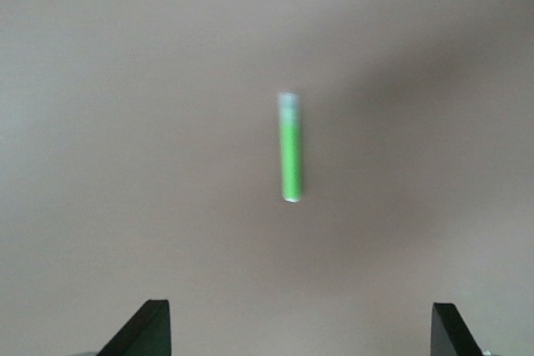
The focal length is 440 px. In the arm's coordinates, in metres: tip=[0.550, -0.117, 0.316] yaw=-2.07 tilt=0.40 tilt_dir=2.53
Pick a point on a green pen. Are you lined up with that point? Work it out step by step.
Green pen: at (290, 145)
Spot straight below the gripper: (335, 55)
Error right in the picture ≈ -0.051 m
Error up in the picture ≈ -0.100 m
Picture right, in the arm's axes = (cos(yaw), sin(yaw)) = (cos(-2.07), sin(-2.07)) = (-0.479, -0.878)
Picture up, in the arm's axes = (-sin(yaw), cos(yaw)) = (0.878, -0.479)
Move = error right × picture right + error up × picture up = -0.051 × (-0.479, -0.878) + (-0.100) × (0.878, -0.479) = (-0.063, 0.093) m
Goal = tip + move = (0.550, -0.117) + (-0.063, 0.093) = (0.487, -0.024) m
Length of the move = √((-0.063)² + 0.093²) = 0.112 m
Lined up (within 0.02 m)? 0.112 ≥ 0.02, so no
